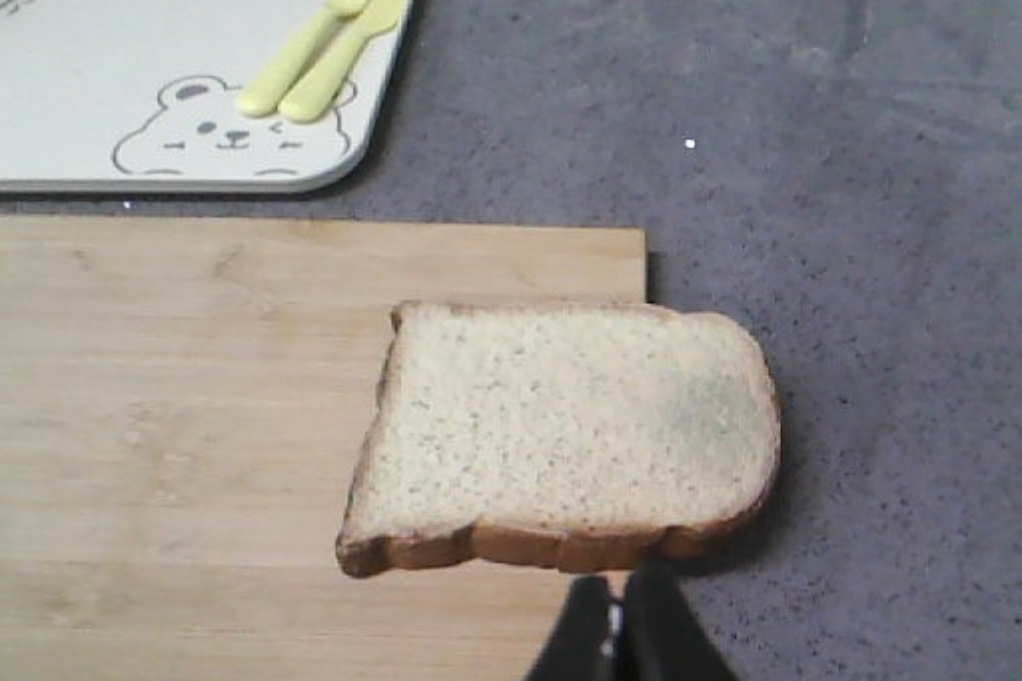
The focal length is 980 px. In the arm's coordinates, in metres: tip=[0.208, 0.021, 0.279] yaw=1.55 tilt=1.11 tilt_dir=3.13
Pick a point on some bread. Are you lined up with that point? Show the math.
Bread: pixel (575, 438)
Going straight down, the gripper lands: below the picture
Error right in the picture: about -0.021 m
Error up in the picture: about 0.150 m
Picture right, in the arm's axes = (cos(yaw), sin(yaw)) = (cos(1.55), sin(1.55)) = (0.021, 1.000)
Picture up, in the arm's axes = (-sin(yaw), cos(yaw)) = (-1.000, 0.021)
Move = error right * picture right + error up * picture up = -0.021 * (0.021, 1.000) + 0.150 * (-1.000, 0.021) = (-0.150, -0.018) m
Target = tip + move = (0.208, 0.021) + (-0.150, -0.018) = (0.058, 0.003) m
Distance to move = sqrt((-0.150)^2 + (-0.018)^2) = 0.151 m
Lined up (within 0.02 m)? 0.151 >= 0.02, so no
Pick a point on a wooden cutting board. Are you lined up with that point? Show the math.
Wooden cutting board: pixel (182, 368)
Going straight down, the gripper lands: below the picture
Error right in the picture: about -0.170 m
Error up in the picture: about 0.199 m
Picture right, in the arm's axes = (cos(yaw), sin(yaw)) = (cos(1.55), sin(1.55)) = (0.021, 1.000)
Picture up, in the arm's axes = (-sin(yaw), cos(yaw)) = (-1.000, 0.021)
Move = error right * picture right + error up * picture up = -0.170 * (0.021, 1.000) + 0.199 * (-1.000, 0.021) = (-0.203, -0.166) m
Target = tip + move = (0.208, 0.021) + (-0.203, -0.166) = (0.005, -0.145) m
Distance to move = sqrt((-0.203)^2 + (-0.166)^2) = 0.262 m
Lined up (within 0.02 m)? 0.262 >= 0.02, so no
